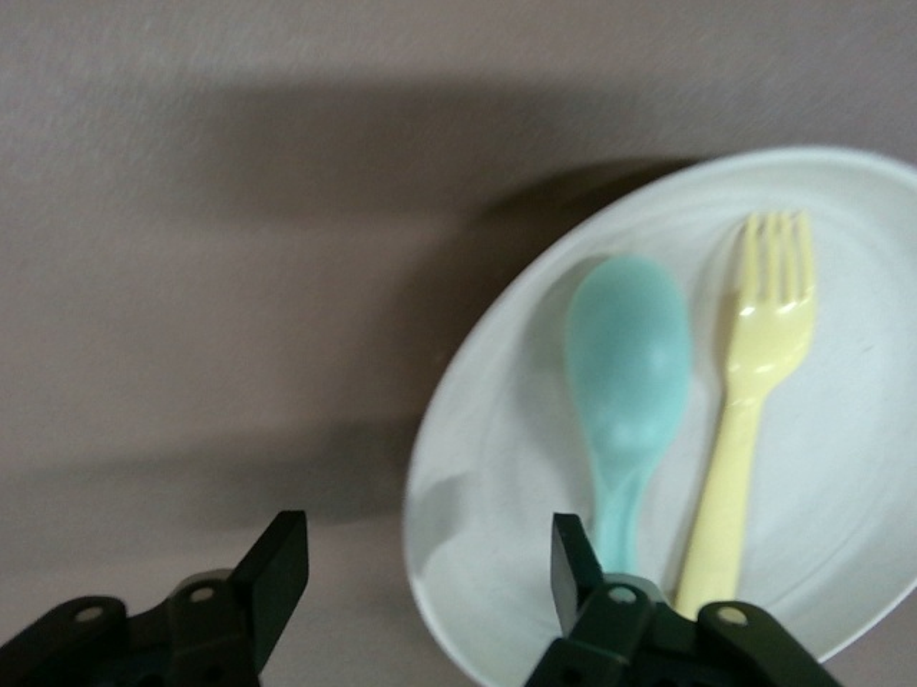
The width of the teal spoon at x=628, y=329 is 1 inch.
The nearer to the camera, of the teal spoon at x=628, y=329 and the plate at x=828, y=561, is the teal spoon.
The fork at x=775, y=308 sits 6 inches from the camera.
